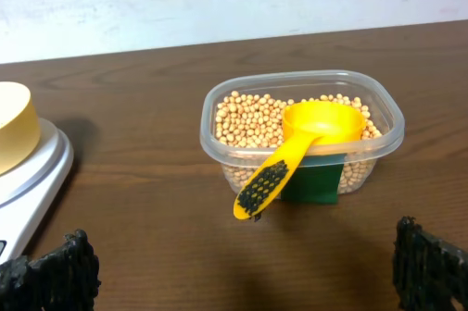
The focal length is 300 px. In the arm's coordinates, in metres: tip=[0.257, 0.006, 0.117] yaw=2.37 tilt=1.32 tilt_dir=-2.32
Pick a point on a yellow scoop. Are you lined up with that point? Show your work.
Yellow scoop: pixel (321, 122)
Going straight down, the gripper lands: below the image
Error right in the image ~ 0.067 m
Error up in the image ~ 0.167 m
Image right, in the arm's axes = (cos(yaw), sin(yaw)) = (cos(2.37), sin(2.37)) = (-0.717, 0.697)
Image up, in the arm's axes = (-sin(yaw), cos(yaw)) = (-0.697, -0.717)
Move = error right * image right + error up * image up = 0.067 * (-0.717, 0.697) + 0.167 * (-0.697, -0.717) = (-0.164, -0.073) m
New position = tip + move = (0.257, 0.006) + (-0.164, -0.073) = (0.093, -0.067) m
Length of the move = sqrt((-0.164)**2 + (-0.073)**2) = 0.180 m
Lined up (within 0.02 m)? 0.180 >= 0.02, so no
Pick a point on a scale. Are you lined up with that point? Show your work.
Scale: pixel (0, 205)
Going straight down, the gripper lands: below the image
Error right in the image ~ -0.215 m
Error up in the image ~ 0.119 m
Image right, in the arm's axes = (cos(yaw), sin(yaw)) = (cos(2.37), sin(2.37)) = (-0.717, 0.697)
Image up, in the arm's axes = (-sin(yaw), cos(yaw)) = (-0.697, -0.717)
Move = error right * image right + error up * image up = -0.215 * (-0.717, 0.697) + 0.119 * (-0.697, -0.717) = (0.071, -0.235) m
New position = tip + move = (0.257, 0.006) + (0.071, -0.235) = (0.328, -0.229) m
Length of the move = sqrt(0.071**2 + (-0.235)**2) = 0.245 m
Lined up (within 0.02 m)? 0.245 >= 0.02, so no
